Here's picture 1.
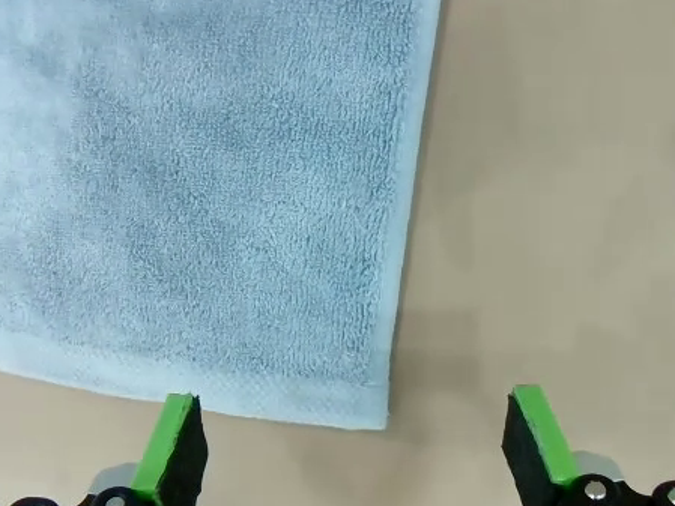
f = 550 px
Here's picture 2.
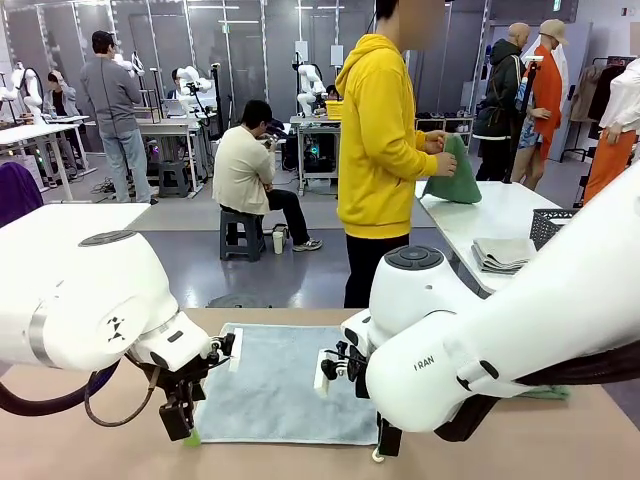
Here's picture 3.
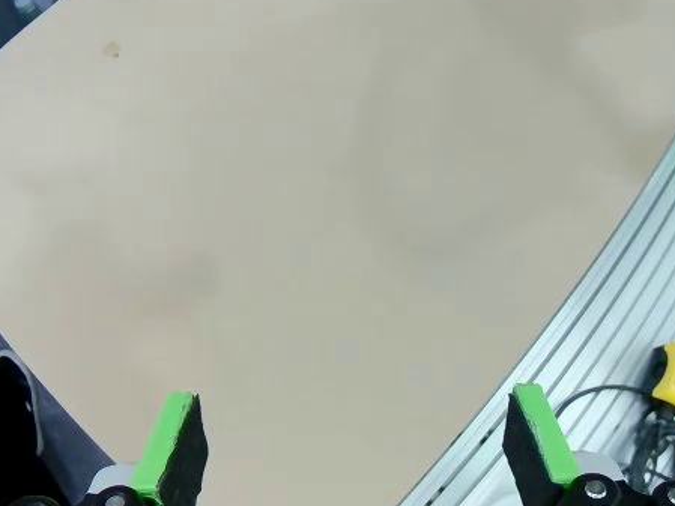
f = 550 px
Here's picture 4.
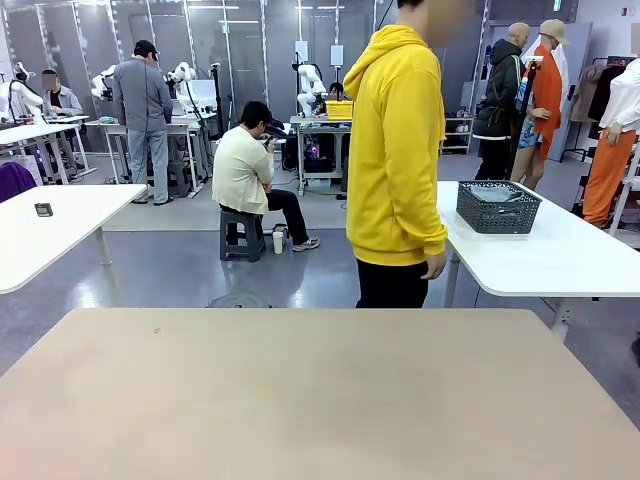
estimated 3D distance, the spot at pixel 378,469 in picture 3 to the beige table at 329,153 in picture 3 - 29 centimetres.
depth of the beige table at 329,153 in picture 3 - 50 centimetres.
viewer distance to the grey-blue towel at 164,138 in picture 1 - 17 centimetres.
